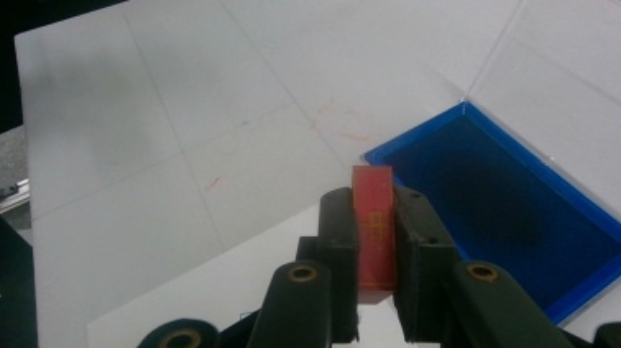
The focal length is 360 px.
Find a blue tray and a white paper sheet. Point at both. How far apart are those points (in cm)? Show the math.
Blue tray: at (526, 225), depth ≈ 18.7 cm
White paper sheet: at (219, 291), depth ≈ 19.9 cm
Difference in the image plane ≈ 17.0 cm
Depth difference = 19.9 − 18.7 = 1.2 cm
Distance = √(difference in the image plane² + depth difference²) = √(17.0² + 1.2²) = 17.0 cm
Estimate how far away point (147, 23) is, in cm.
35.6
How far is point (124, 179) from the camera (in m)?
0.249
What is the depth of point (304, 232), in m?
0.214
